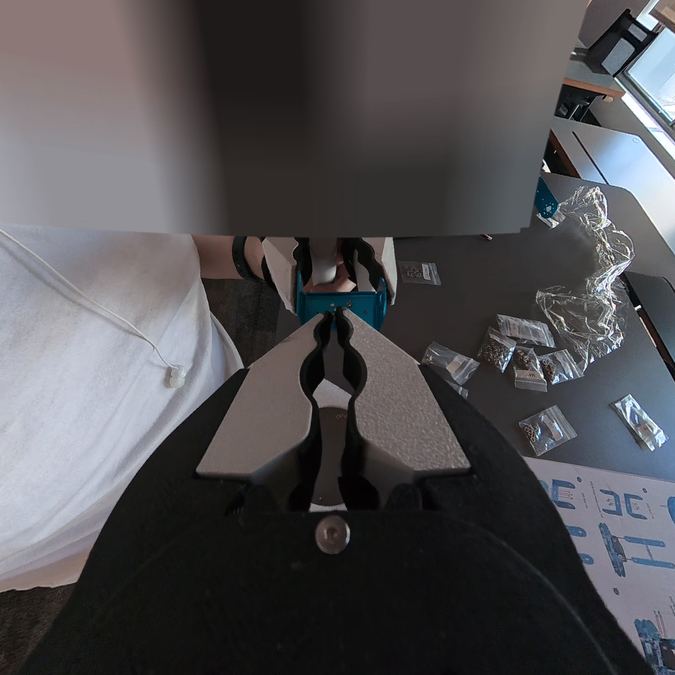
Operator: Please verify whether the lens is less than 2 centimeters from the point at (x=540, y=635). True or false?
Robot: false
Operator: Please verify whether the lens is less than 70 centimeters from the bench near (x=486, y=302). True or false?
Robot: true
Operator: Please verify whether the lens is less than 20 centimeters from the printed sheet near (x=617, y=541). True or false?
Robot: false
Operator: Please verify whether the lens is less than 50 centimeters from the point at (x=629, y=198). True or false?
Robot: false
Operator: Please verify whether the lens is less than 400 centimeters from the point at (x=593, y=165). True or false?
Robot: true
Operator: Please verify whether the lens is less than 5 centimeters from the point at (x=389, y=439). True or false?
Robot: false
